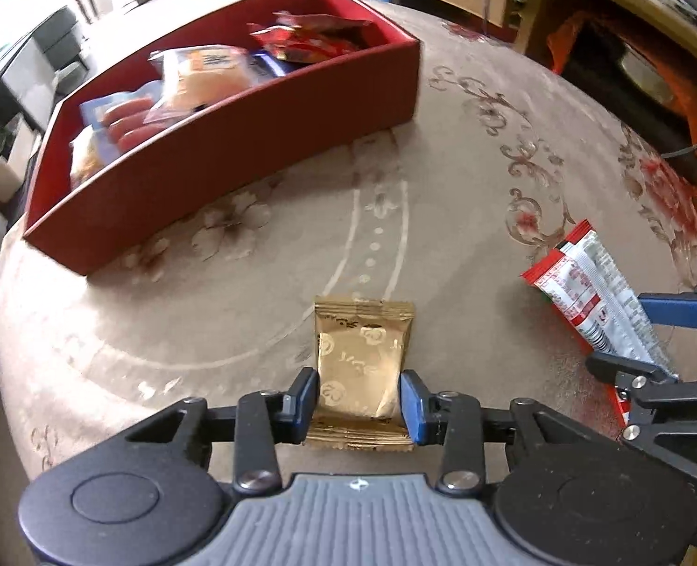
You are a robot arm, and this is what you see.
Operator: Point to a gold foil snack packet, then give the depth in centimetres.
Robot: [360, 368], 14.8 centimetres
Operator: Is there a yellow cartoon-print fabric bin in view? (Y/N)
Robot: N
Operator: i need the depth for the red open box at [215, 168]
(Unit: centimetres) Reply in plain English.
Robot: 18.6 centimetres.
